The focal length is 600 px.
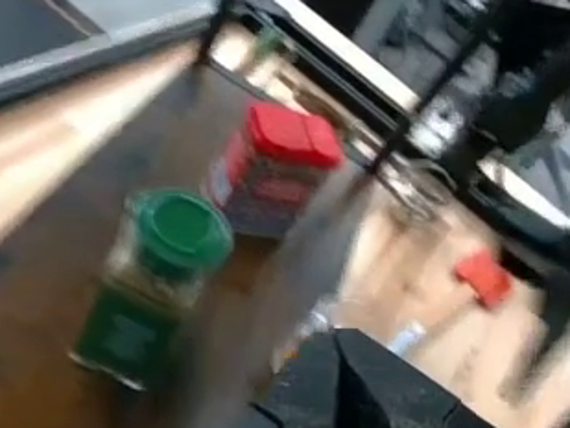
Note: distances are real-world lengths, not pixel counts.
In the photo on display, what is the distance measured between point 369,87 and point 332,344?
0.79 m

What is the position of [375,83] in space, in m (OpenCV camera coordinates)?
(0.128, -0.184, 0.867)

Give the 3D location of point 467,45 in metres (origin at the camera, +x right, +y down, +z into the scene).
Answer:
(0.181, -0.166, 0.607)

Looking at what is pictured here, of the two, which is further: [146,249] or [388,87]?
[388,87]

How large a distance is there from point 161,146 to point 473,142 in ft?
1.56

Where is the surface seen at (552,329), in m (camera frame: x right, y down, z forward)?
(0.149, 0.065, 0.332)

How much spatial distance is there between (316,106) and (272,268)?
1.209 feet

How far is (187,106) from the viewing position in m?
0.49

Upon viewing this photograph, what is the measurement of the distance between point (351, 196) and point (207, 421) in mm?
253

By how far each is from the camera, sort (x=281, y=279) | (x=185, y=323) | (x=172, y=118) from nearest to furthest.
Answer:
(x=185, y=323), (x=281, y=279), (x=172, y=118)

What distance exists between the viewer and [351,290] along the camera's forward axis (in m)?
0.60

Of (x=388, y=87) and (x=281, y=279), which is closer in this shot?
(x=281, y=279)

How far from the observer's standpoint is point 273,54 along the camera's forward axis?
30.71 inches

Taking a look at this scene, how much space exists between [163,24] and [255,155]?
15.82 inches

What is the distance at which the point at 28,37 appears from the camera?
1826 millimetres

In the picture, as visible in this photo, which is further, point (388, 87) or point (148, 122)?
point (388, 87)

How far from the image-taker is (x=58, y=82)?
1.917 feet

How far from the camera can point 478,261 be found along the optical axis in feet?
2.39

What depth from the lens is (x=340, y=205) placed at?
19.61 inches

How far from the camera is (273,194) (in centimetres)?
39.7

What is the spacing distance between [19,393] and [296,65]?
61.8 centimetres

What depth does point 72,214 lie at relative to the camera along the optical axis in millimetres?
364

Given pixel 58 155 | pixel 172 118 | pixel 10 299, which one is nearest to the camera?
pixel 10 299
